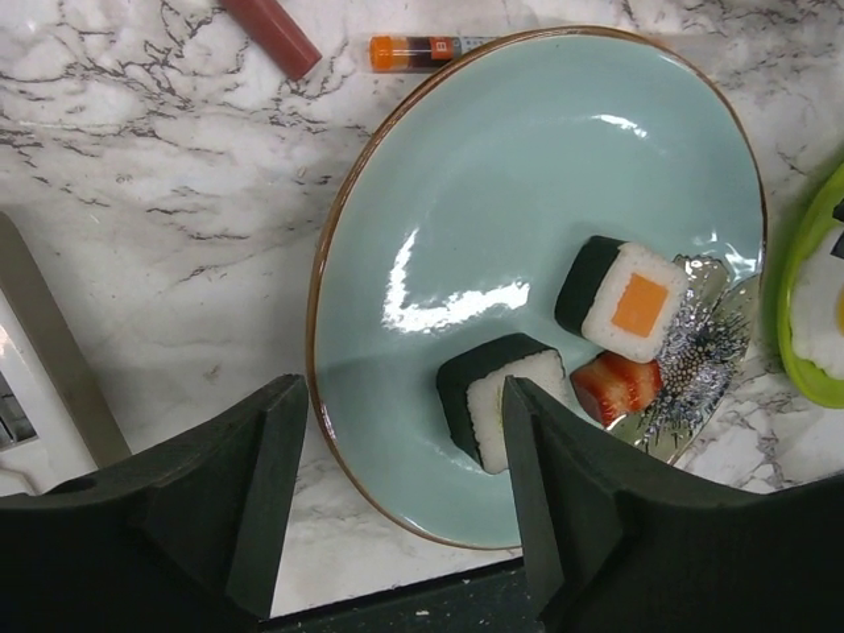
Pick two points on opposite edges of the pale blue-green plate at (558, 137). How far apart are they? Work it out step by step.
Actual size ≈ 18.5 cm
Edge pixels: (339, 459), (687, 65)
Size in the image = √((687 − 339)² + (459 − 65)²) = 526 px
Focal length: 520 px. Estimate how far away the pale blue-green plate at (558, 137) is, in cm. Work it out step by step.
Depth = focal length × actual size / size in the image = 520 × 18.5 / 526 = 18.3 cm
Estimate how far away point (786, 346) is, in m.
0.265
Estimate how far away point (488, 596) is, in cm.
25.3
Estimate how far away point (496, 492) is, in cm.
21.8
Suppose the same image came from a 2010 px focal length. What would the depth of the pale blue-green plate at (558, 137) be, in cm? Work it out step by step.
Depth = focal length × actual size / size in the image = 2010 × 18.5 / 526 = 70.7 cm
